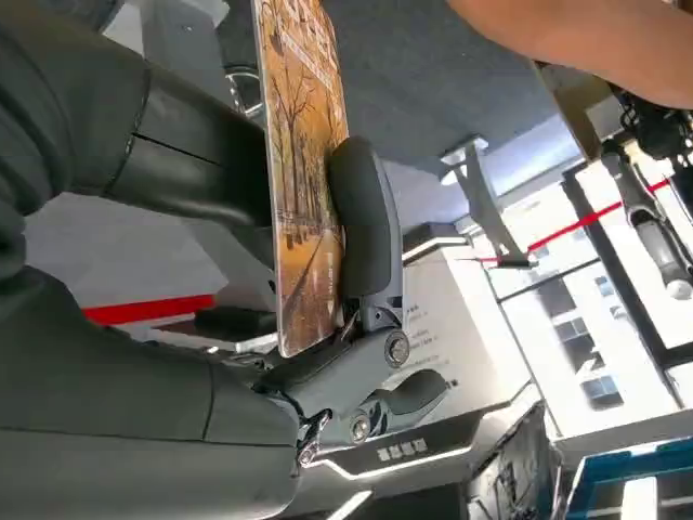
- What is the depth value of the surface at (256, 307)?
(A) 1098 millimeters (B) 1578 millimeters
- A
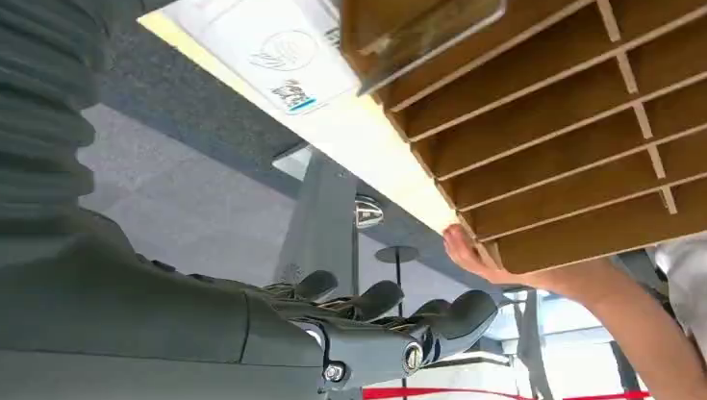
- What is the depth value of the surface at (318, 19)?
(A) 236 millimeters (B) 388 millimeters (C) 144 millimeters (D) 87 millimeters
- A
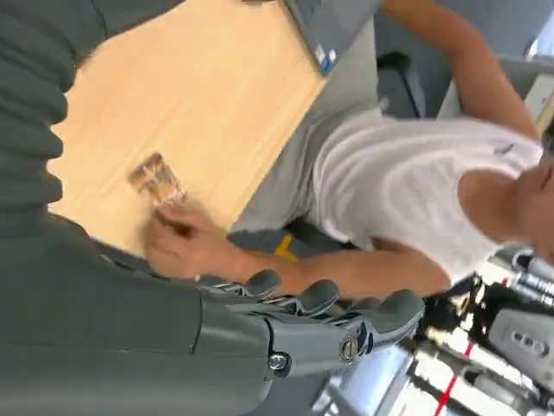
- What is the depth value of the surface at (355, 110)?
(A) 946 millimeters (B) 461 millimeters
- A
